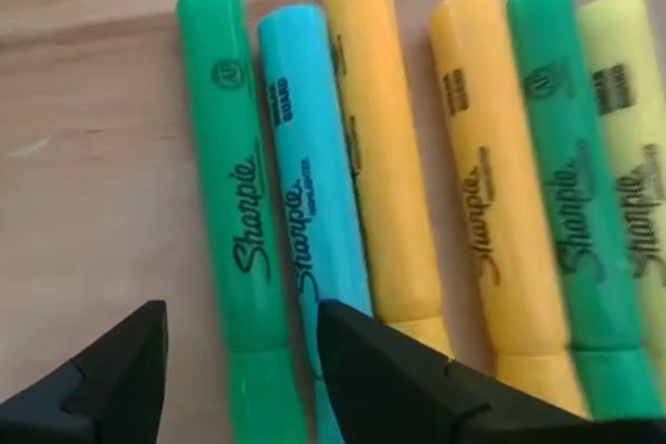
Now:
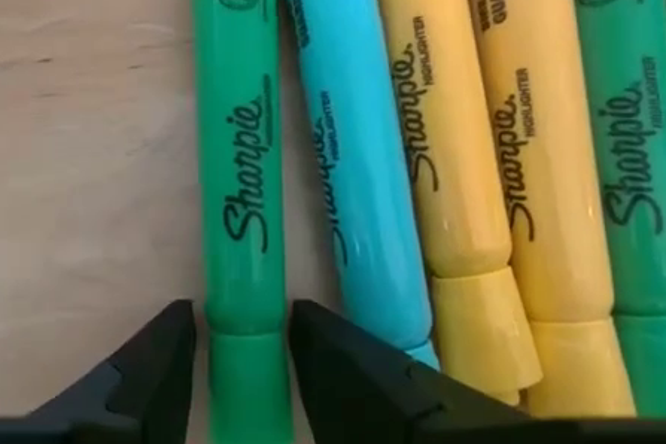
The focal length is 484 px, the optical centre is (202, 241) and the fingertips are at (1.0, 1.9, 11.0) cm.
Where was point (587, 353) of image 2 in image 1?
[550, 382]
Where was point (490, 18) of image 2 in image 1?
[456, 106]
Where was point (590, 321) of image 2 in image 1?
[550, 354]
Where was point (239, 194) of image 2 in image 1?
[244, 235]
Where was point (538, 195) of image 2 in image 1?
[501, 248]
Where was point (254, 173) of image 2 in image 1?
[254, 216]
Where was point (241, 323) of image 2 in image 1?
[251, 341]
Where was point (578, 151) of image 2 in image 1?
[530, 213]
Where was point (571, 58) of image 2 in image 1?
[521, 139]
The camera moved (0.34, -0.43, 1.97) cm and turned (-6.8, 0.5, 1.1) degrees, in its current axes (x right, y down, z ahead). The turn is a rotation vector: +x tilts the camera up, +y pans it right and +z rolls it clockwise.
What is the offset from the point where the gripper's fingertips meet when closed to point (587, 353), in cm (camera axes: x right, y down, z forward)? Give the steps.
Match in image 1: (550, 382)
Lens distortion: small
Corrected for the turn = (550, 382) rotated by (6.8, -0.5, -1.1) degrees = (537, 314)
Shift in x = 537 - 587 = -50 px
Pixels from centre = 537 - 202 = 335 px
Depth = (focal length * move right - pixels from centre * move ahead) / shift = (484 * 0.34 - 335 * 1.97) / (-50) = (164.56 - 659.95) / (-50) = -495.39 / (-50) = 9.9 cm
Right of the camera = (x - centre x) * depth / focal length = (587 - 202) * 9.9 / 484 = 7.9 cm
Down from the camera = (y - centre y) * depth / focal length = (353 - 241) * 9.9 / 484 = 2.3 cm
From the fingertips = (right, down, depth) - fingertips = (7.9, 2.3, 9.9) - (1.0, 1.9, 11.0) = (6.9, 0.4, -1.1) cm
Between the fingers? no
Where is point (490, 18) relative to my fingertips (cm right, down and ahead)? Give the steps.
Match in image 1: (456, 106)
Lens distortion: small
Corrected for the turn = (456, 106) rotated by (6.8, -0.5, -1.1) degrees = (458, 37)
Shift in x = 458 - 490 = -32 px
Pixels from centre = 458 - 202 = 256 px
Depth = (focal length * move right - pixels from centre * move ahead) / shift = (484 * 0.34 - 256 * 1.97) / (-32) = (164.56 - 504.32) / (-32) = -339.76 / (-32) = 10.6 cm
Right of the camera = (x - centre x) * depth / focal length = (490 - 202) * 10.6 / 484 = 6.3 cm
Down from the camera = (y - centre y) * depth / focal length = (18 - 241) * 10.6 / 484 = -4.9 cm
From the fingertips = (right, down, depth) - fingertips = (6.3, -4.9, 10.6) - (1.0, 1.9, 11.0) = (5.3, -6.8, -0.4) cm
Between the fingers? no
